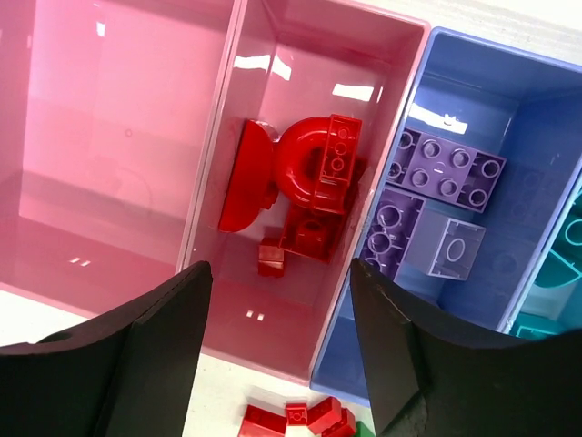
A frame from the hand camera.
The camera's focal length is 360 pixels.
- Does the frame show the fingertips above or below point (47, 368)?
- above
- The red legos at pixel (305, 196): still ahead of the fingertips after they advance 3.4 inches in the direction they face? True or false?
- false
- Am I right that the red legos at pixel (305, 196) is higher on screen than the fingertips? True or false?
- true
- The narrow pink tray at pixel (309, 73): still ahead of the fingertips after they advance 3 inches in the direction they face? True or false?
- true
